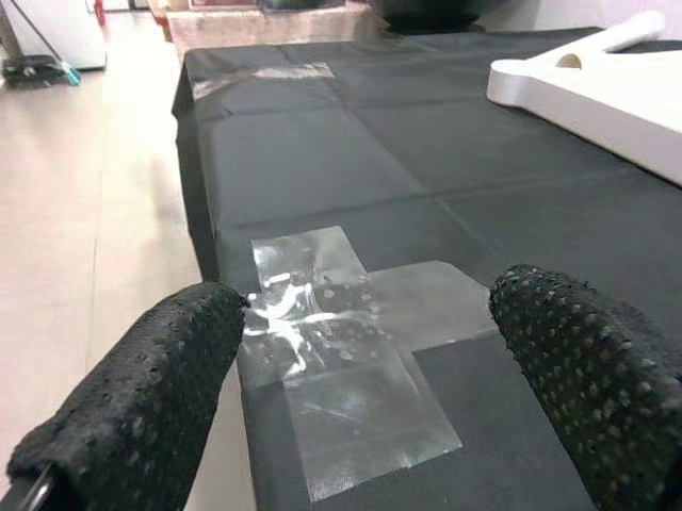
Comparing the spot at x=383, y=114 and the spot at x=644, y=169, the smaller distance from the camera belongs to the spot at x=644, y=169.
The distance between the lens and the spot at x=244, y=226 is 26.7 centimeters.
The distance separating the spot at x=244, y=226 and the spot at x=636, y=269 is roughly 22.5 centimeters.
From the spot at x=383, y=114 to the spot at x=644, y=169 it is 22.9 centimeters.
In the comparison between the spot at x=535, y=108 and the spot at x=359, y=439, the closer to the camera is the spot at x=359, y=439.
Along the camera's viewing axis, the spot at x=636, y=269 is 23.6 centimeters out.
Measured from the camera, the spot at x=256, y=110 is 43.1 centimeters away.
